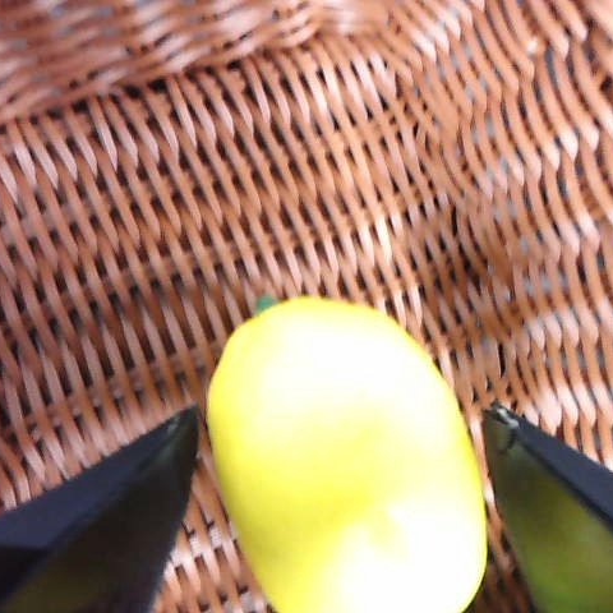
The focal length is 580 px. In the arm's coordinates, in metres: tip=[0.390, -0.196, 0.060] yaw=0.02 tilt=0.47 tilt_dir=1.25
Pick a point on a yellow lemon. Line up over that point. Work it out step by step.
Yellow lemon: pixel (346, 461)
Going straight down, the gripper lands at: (347, 446)
Gap right in the image ≈ -0.002 m
Gap up in the image ≈ -0.001 m
Image right, in the arm's axes = (cos(yaw), sin(yaw)) = (cos(0.02), sin(0.02)) = (1.000, 0.020)
Image up, in the arm's axes = (-sin(yaw), cos(yaw)) = (-0.020, 1.000)
Move = gap right × image right + gap up × image up = -0.002 × (1.000, 0.020) + (-0.001) × (-0.020, 1.000) = (-0.002, -0.001) m
Target = tip + move = (0.390, -0.196) + (-0.002, -0.001) = (0.388, -0.197) m
Length of the move = √((-0.002)² + (-0.001)²) = 0.002 m
Lined up already (within 0.02 m)? 0.002 < 0.02, so yes
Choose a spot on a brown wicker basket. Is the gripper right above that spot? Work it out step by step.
Brown wicker basket: pixel (307, 190)
Going straight down, the gripper lands at: (347, 446)
Gap right in the image ≈ -0.004 m
Gap up in the image ≈ 0.067 m
Image right, in the arm's axes = (cos(yaw), sin(yaw)) = (cos(0.02), sin(0.02)) = (1.000, 0.020)
Image up, in the arm's axes = (-sin(yaw), cos(yaw)) = (-0.020, 1.000)
Move = gap right × image right + gap up × image up = -0.004 × (1.000, 0.020) + 0.067 × (-0.020, 1.000) = (-0.005, 0.067) m
Target = tip + move = (0.390, -0.196) + (-0.005, 0.067) = (0.385, -0.129) m
Length of the move = √((-0.005)² + 0.067²) = 0.067 m
Lined up (within 0.02 m)? 0.067 ≥ 0.02, so no
